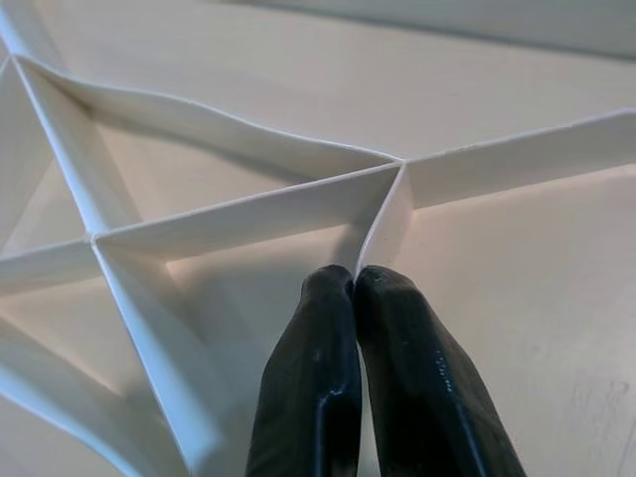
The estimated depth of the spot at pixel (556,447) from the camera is 9.9 cm.
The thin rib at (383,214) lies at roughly 10.9 cm from the camera.
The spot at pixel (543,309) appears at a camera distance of 10.9 cm.
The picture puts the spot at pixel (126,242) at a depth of 13.6 cm.
